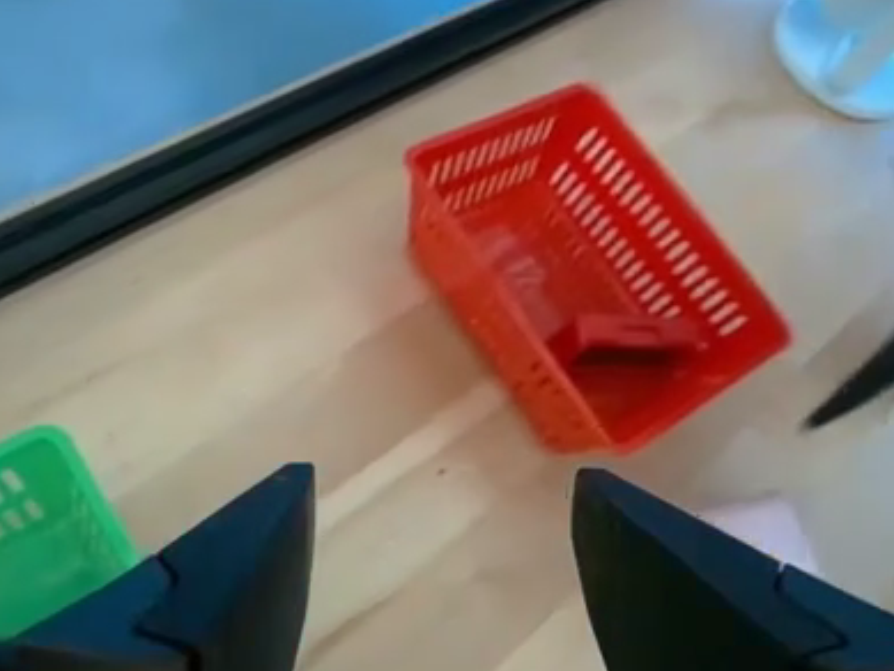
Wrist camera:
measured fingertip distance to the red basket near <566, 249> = 0.295 m
